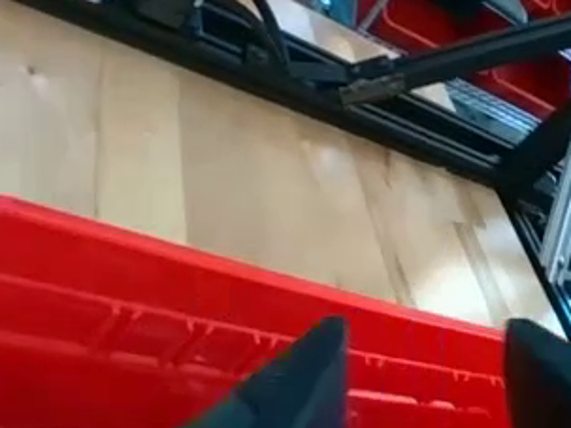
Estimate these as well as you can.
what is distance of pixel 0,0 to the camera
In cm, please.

About 37.1 centimetres.

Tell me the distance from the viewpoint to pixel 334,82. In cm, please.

46.3 centimetres from the camera.

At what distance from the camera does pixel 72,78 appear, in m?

I'd estimate 0.360 metres.

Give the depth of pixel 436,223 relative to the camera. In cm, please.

Approximately 47.6 centimetres.

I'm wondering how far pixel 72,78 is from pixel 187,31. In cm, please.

Approximately 9.5 centimetres.

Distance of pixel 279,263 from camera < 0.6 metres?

Yes.

